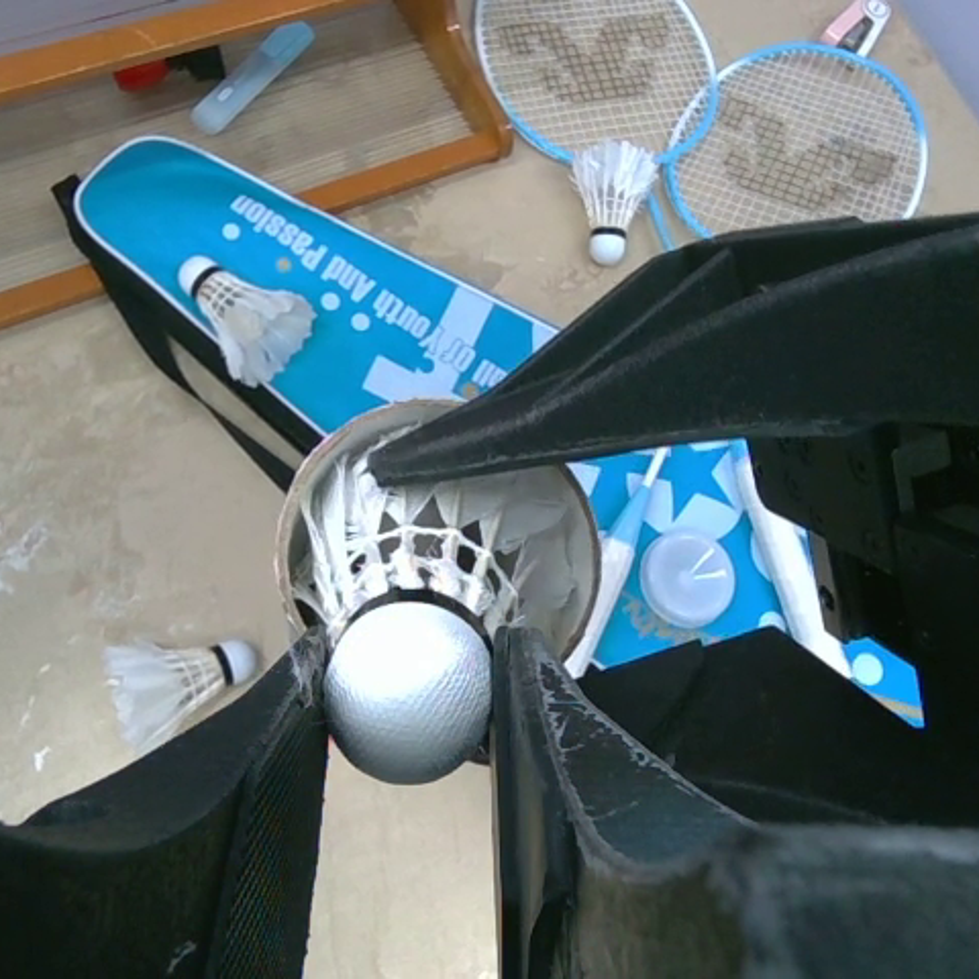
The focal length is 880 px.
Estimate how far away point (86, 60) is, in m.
0.468
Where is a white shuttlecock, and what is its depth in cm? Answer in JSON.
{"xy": [614, 168], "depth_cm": 64.2}
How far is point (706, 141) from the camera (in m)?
0.715
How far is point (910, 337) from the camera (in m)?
0.102
